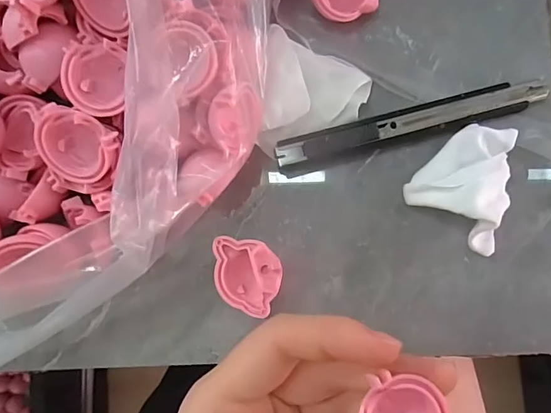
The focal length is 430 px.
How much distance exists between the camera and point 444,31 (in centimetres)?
21.0

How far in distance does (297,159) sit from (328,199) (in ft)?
0.080

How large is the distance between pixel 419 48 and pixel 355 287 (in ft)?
0.408

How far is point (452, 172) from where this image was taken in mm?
191

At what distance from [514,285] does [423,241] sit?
0.157 ft

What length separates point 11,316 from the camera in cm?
17.6

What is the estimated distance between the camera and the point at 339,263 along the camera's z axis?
0.200 meters

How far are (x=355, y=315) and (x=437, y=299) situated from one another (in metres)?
0.040

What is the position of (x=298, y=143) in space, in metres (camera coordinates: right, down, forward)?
(0.011, -0.029, 0.200)

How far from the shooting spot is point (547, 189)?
7.64 inches

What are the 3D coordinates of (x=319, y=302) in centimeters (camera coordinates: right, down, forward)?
(2.1, 4.5, 19.8)

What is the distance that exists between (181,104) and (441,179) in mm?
118

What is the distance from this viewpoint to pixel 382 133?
7.75 inches

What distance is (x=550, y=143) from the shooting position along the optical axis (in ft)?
0.639

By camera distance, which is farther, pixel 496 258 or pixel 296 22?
pixel 296 22

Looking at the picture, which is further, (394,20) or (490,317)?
(394,20)

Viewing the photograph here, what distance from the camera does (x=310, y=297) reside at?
0.199 metres

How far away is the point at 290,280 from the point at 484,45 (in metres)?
0.154

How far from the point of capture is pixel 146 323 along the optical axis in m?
0.204

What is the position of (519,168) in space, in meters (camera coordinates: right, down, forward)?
(0.120, -0.019, 0.196)
